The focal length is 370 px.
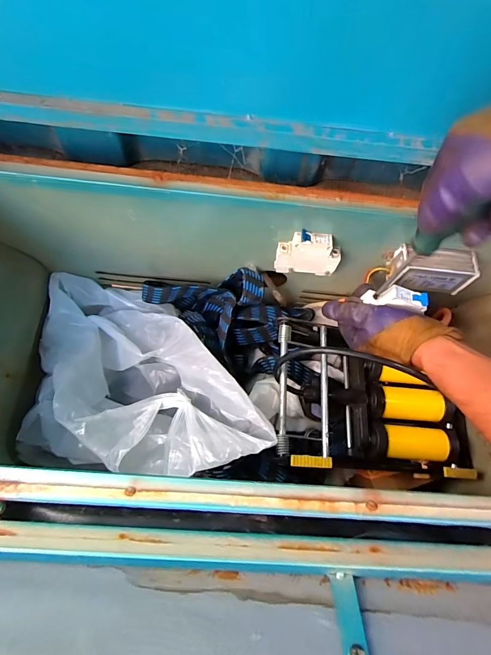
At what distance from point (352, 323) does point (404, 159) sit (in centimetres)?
18.0

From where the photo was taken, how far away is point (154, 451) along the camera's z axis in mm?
434

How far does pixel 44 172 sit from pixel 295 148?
23.9 cm

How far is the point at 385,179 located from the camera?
0.422m

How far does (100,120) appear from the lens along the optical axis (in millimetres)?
332

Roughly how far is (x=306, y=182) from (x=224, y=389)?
0.840 feet

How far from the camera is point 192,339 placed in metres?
0.487

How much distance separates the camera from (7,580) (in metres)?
0.236

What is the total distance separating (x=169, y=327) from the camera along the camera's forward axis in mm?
526

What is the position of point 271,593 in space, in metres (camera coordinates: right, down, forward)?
(0.017, 0.174, 0.242)

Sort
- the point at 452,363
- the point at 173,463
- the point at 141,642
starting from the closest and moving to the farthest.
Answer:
the point at 141,642 < the point at 452,363 < the point at 173,463

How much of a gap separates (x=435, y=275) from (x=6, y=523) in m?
0.480

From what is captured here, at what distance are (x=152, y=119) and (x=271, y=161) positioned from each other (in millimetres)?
130

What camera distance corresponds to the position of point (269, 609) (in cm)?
23.4

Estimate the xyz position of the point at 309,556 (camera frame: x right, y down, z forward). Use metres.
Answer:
(0.043, 0.154, 0.249)

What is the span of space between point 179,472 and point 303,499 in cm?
18.1

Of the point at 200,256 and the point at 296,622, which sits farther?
the point at 200,256

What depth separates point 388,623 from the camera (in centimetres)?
23.4

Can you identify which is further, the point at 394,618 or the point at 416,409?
the point at 416,409

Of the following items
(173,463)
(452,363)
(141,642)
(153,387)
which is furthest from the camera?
(153,387)

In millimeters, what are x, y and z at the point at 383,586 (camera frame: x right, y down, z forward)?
(95, 177, 254)

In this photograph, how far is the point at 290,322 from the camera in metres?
0.483

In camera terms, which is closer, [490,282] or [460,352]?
[460,352]
